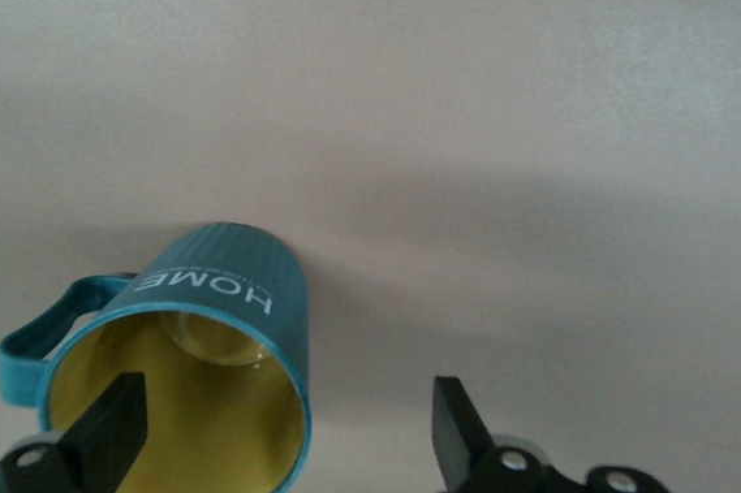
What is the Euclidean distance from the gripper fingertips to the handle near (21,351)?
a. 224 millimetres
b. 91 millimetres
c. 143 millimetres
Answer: b
